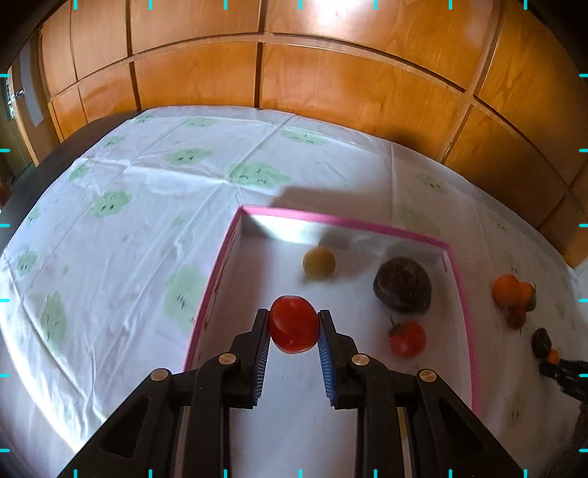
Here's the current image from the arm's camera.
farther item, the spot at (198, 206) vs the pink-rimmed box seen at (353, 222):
the spot at (198, 206)
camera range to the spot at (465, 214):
258 mm
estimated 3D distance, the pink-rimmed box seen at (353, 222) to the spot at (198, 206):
144 mm
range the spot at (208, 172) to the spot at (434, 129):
389 mm
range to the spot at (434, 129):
307 mm
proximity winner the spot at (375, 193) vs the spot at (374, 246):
the spot at (374, 246)
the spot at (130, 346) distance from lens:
123 mm
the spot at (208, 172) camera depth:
234 mm
